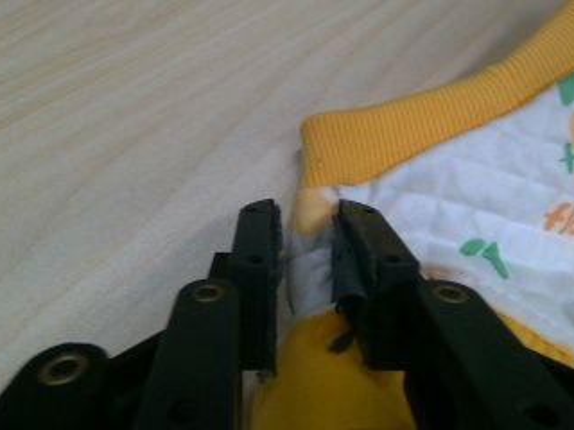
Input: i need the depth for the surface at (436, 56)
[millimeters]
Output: 146 millimeters, roughly.
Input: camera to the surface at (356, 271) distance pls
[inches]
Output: I'd say 3.2 inches.
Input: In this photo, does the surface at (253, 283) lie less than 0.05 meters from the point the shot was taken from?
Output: No
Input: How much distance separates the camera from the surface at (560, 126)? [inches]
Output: Depth: 4.2 inches.
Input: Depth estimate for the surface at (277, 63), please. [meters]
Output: Its depth is about 0.138 meters.
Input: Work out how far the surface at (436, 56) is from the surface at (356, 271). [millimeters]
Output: They're about 105 millimeters apart.
